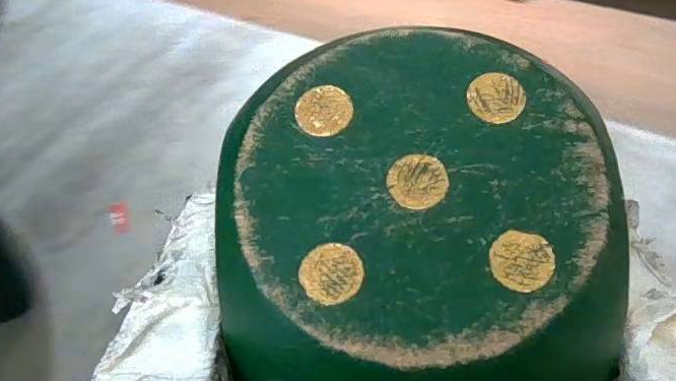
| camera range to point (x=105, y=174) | 43.8 in |
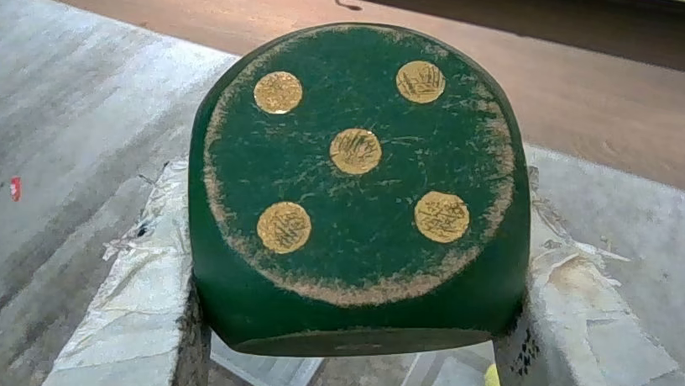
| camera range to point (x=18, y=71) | 49.3 in |
